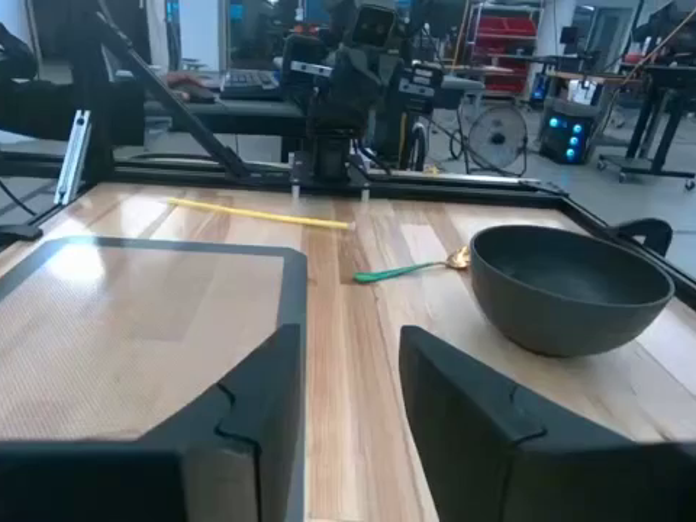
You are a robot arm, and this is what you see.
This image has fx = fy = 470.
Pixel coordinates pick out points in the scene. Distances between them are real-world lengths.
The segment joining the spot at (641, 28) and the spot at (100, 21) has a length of 501.3 centimeters.
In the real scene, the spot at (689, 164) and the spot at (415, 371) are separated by 641.1 centimeters, point to point.
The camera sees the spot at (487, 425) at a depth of 6.6 centimeters.
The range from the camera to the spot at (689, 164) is 529.3 centimeters.
